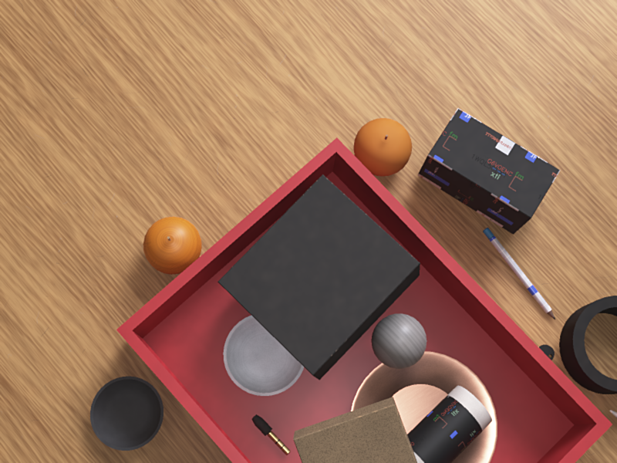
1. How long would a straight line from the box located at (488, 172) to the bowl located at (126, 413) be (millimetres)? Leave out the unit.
455
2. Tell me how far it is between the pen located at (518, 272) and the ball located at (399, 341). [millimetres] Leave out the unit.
176
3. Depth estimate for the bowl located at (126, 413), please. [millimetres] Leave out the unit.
970
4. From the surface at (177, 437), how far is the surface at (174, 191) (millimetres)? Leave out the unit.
267
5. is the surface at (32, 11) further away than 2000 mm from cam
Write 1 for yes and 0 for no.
0
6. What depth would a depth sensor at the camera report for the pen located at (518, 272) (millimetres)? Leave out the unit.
1013
